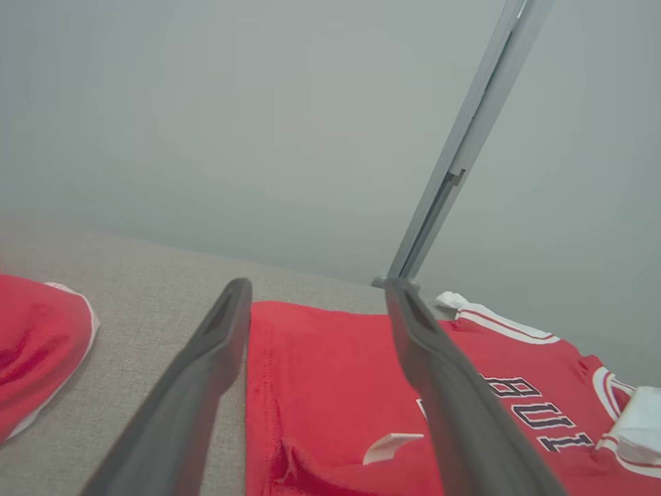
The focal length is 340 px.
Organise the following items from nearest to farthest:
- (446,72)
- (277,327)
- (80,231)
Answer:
1. (277,327)
2. (80,231)
3. (446,72)

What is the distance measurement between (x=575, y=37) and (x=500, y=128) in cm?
17.9

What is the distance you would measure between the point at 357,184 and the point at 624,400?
47.3 centimetres

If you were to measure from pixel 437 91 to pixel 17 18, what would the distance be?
24.91 inches

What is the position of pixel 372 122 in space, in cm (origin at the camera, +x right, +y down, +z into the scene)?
(7.1, -21.2, 58.2)

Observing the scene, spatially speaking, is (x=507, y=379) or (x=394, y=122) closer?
(x=507, y=379)

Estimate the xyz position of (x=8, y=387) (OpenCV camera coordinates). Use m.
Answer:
(-0.161, 0.070, 0.155)

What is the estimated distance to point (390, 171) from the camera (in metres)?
0.624

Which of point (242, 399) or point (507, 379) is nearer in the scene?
point (242, 399)

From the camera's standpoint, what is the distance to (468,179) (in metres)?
0.653

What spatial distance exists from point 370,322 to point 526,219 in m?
0.545

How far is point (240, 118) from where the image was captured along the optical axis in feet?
1.806

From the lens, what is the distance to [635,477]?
0.234 m

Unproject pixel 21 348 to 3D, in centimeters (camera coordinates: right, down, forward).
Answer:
(-16.5, 5.4, 16.8)

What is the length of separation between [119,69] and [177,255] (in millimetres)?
338

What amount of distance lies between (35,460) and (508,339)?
0.411 m

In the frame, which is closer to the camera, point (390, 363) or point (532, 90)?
point (390, 363)

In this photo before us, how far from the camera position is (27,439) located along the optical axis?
158 mm

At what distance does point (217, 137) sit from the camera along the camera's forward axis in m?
0.558

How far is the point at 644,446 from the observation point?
24.7cm

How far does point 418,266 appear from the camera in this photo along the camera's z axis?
0.729 meters

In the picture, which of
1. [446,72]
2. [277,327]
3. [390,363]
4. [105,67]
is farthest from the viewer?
[446,72]

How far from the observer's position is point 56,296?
0.198m
